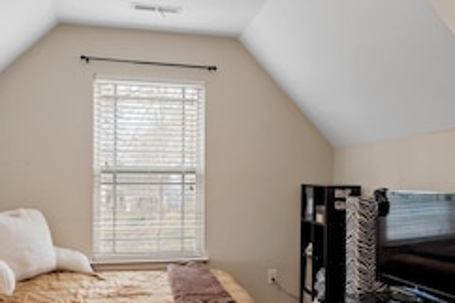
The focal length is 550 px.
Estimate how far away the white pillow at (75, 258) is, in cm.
423.4
